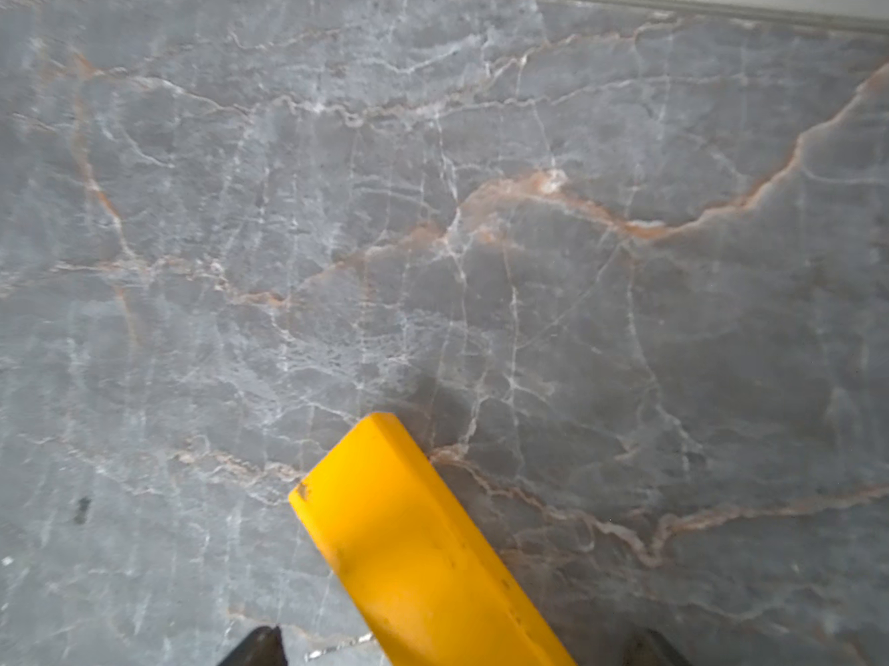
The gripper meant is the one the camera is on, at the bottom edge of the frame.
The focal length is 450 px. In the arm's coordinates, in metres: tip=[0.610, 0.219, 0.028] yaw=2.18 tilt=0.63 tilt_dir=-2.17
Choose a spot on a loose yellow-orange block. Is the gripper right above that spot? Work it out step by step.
Loose yellow-orange block: at (454, 618)
Going straight down, the gripper lands at: (464, 649)
Offset right in the picture ≈ 0.000 m
Offset up in the picture ≈ 0.009 m
Picture right, in the arm's axes = (cos(yaw), sin(yaw)) = (cos(2.18), sin(2.18)) = (-0.572, 0.820)
Picture up, in the arm's axes = (-sin(yaw), cos(yaw)) = (-0.820, -0.572)
Move = offset right · picture right + offset up · picture up = 0.000 · (-0.572, 0.820) + 0.009 · (-0.820, -0.572) = (-0.007, -0.005) m
Goal = tip + move = (0.610, 0.219) + (-0.007, -0.005) = (0.603, 0.214) m
Distance to move = √((-0.007)² + (-0.005)²) = 0.009 m
Lined up (within 0.02 m)? 0.009 < 0.02, so yes
